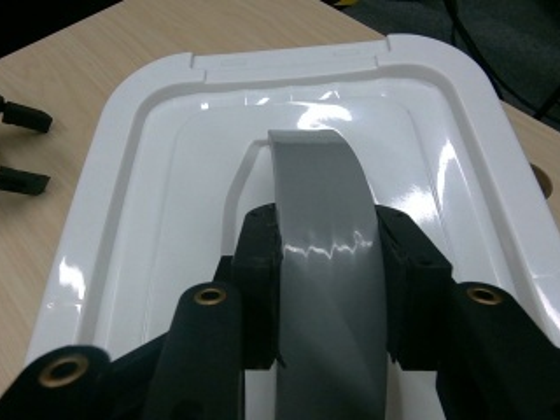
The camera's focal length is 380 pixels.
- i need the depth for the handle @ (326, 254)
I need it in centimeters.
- 8.5 centimeters
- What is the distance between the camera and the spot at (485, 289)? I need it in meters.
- 0.071 meters
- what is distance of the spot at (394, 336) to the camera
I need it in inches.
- 3.1 inches
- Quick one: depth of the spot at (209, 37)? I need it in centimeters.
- 48.8 centimeters
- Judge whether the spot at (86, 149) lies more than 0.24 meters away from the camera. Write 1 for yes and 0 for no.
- 1
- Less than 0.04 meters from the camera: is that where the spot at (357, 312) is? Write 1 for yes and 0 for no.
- 0
